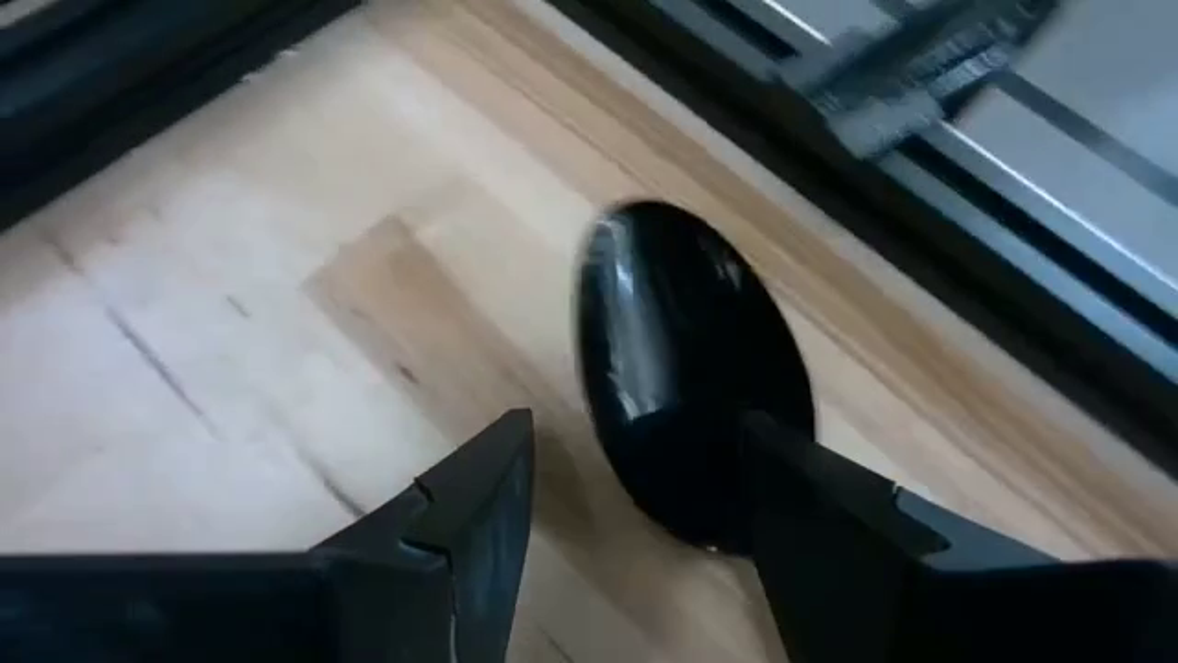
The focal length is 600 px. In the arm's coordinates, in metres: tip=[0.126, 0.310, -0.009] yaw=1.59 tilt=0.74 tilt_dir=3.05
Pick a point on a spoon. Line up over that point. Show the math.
Spoon: at (691, 369)
Spot straight below the gripper: (646, 443)
Error right in the image ≈ 0.008 m
Error up in the image ≈ 0.014 m
Image right, in the arm's axes = (cos(yaw), sin(yaw)) = (cos(1.59), sin(1.59)) = (-0.019, 1.000)
Image up, in the arm's axes = (-sin(yaw), cos(yaw)) = (-1.000, -0.019)
Move = error right × image right + error up × image up = 0.008 × (-0.019, 1.000) + 0.014 × (-1.000, -0.019) = (-0.014, 0.008) m
New position = tip + move = (0.126, 0.310) + (-0.014, 0.008) = (0.112, 0.318) m
Distance to move = √((-0.014)² + 0.008²) = 0.016 m
Already lined up (within 0.02 m)? 0.016 < 0.02, so yes
